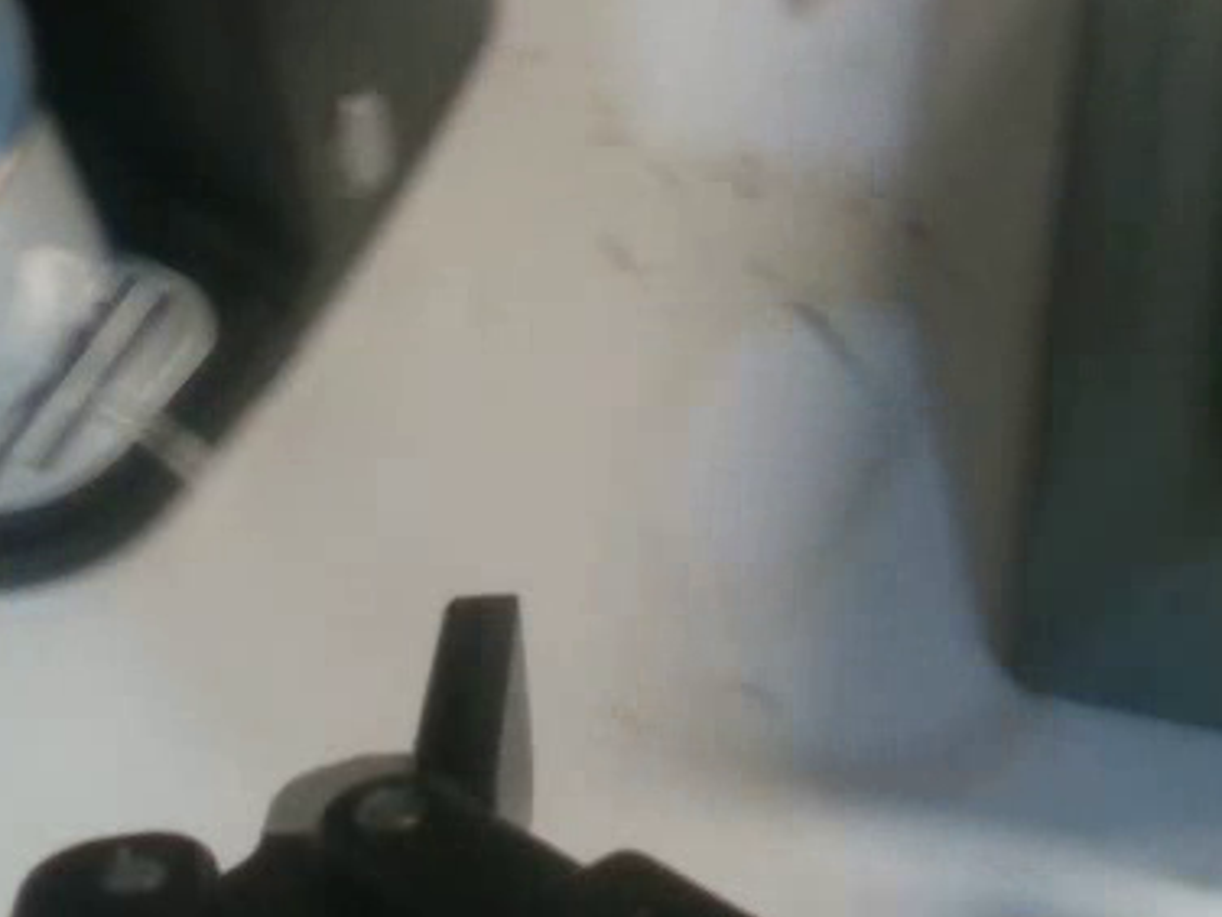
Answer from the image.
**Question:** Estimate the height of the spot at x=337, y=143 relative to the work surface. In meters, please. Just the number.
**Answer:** 0.050

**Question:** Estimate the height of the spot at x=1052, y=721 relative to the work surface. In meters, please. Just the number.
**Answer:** 0.000

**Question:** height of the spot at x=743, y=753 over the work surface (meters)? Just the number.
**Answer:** 0.000

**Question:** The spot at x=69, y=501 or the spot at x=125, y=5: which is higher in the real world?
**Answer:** spot at x=125, y=5

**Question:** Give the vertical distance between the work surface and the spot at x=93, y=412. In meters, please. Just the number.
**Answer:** 0.024

